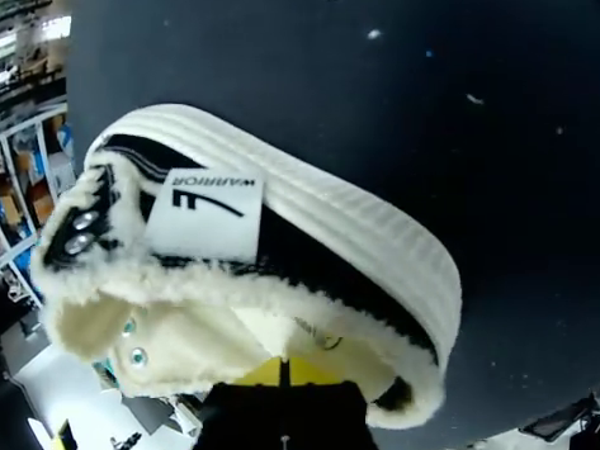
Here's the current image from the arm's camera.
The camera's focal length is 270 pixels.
The point at (x=131, y=426) sits deeper in the scene than the shoe located at (x=277, y=237), by 1853 millimetres.
Comparing how far the point at (x=150, y=443) and the point at (x=201, y=179) are from the camera, the farther is the point at (x=150, y=443).
The distance between the lens and the point at (x=390, y=278) is 74 millimetres.
The distance from the camera to the point at (x=372, y=67) is 81 millimetres.
The point at (x=150, y=443) and the shoe located at (x=277, y=237) are 3340 millimetres apart.
In the depth comparison of the point at (x=400, y=133) and the point at (x=159, y=446), the closer one is the point at (x=400, y=133).
Between the point at (x=201, y=179) and the point at (x=390, y=278), the distance is 69 millimetres.
